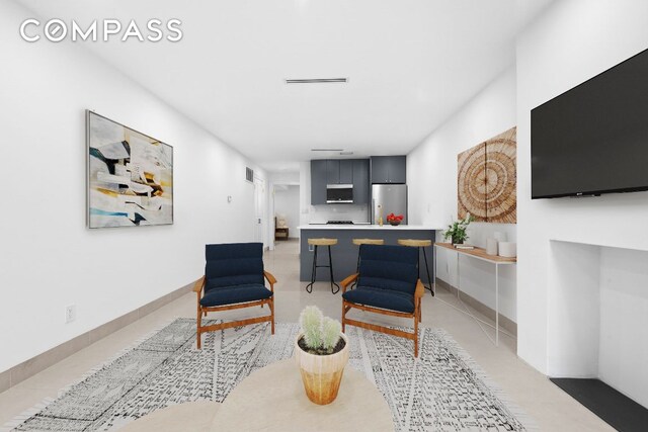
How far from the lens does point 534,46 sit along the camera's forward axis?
7.36 feet

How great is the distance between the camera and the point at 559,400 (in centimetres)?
188

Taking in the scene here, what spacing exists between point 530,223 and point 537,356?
1.07 metres

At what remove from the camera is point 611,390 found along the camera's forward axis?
6.44ft

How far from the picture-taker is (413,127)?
494 centimetres

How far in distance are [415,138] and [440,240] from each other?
7.11ft

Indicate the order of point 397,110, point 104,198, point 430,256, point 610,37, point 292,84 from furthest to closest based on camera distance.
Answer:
1. point 430,256
2. point 397,110
3. point 292,84
4. point 104,198
5. point 610,37

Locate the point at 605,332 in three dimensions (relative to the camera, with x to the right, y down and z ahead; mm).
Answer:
(2086, 861, 2049)

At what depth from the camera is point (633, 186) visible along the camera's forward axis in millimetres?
1470

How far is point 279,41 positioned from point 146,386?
3007 millimetres

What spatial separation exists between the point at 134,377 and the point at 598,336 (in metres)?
3.55

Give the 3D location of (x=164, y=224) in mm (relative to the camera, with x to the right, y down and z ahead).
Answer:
(-2145, 109, 3725)

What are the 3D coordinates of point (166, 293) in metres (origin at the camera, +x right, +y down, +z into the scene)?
(-2.17, 1.08, 3.82)

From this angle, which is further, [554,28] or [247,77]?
[247,77]

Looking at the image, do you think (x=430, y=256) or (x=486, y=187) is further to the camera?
(x=430, y=256)

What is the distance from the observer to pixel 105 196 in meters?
2.80

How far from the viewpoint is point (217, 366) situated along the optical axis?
2.27m

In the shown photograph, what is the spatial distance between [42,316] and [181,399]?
1401mm

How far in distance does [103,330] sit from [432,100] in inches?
185

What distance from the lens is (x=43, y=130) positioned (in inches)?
88.4

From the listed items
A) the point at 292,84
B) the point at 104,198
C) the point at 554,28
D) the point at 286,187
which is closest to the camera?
the point at 554,28

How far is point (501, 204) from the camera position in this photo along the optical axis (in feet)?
10.0

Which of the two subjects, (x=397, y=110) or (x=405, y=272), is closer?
(x=405, y=272)
